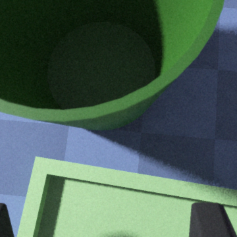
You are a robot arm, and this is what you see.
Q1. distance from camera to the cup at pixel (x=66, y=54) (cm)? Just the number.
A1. 17

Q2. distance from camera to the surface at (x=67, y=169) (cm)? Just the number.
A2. 15

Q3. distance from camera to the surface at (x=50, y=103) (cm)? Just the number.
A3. 15

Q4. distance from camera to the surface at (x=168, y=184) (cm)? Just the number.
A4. 14

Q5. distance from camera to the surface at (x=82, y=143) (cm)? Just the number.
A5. 16

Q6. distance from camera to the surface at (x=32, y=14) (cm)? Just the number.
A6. 15

